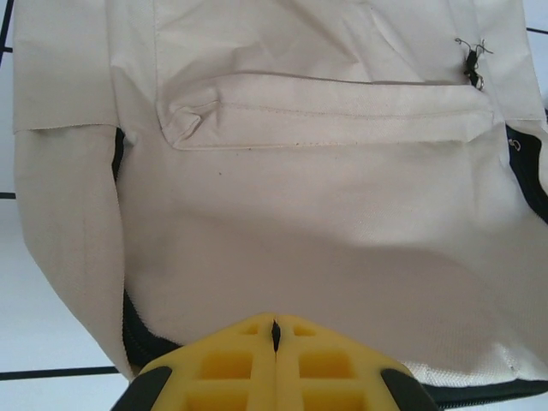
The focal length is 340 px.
The nearer to the camera, of the spot at <533, 113> and the spot at <345, 304>, is the spot at <345, 304>.
In camera coordinates, the spot at <468, 42> has a depth of 0.29 meters.
The camera sees the spot at <267, 98> at a depth of 0.21 meters.
Along the camera's viewing axis, the spot at <46, 223> is 0.17 meters out.
Between the spot at <171, 36> and the spot at <16, 163>, the one that comes first in depth is the spot at <16, 163>.
A straight line from the spot at <46, 223> to the spot at <468, 42> would be 0.34 meters long.
